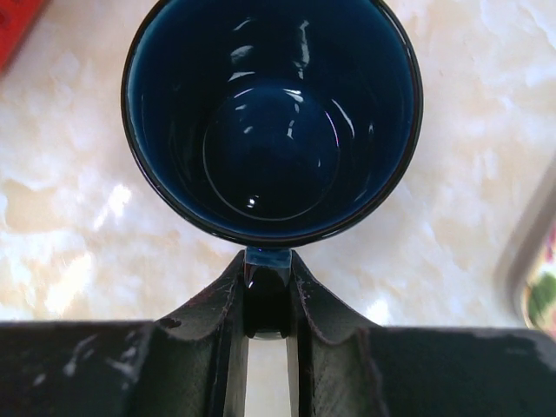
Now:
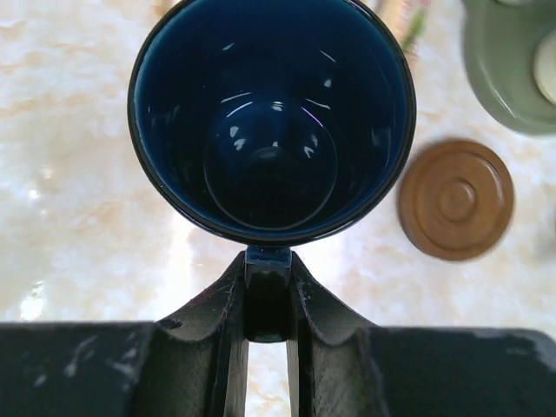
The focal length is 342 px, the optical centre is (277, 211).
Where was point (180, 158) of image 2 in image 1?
moved
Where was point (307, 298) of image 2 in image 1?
on the gripper
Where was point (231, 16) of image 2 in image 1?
moved
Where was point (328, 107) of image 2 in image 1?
moved
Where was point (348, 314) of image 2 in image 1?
on the gripper
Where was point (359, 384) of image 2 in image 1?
on the gripper
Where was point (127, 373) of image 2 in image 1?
on the gripper
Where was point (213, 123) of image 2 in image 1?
moved
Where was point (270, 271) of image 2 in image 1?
moved
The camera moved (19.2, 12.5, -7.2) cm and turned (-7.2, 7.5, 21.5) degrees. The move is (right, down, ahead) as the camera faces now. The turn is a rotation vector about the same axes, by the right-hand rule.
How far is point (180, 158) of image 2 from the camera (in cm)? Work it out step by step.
Match in image 1: it moved, so can't triangulate
Estimated depth ~ 13.4 cm
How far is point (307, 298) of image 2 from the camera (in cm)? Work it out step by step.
Match in image 1: it moves with the camera, so can't triangulate
Estimated depth ~ 9.2 cm
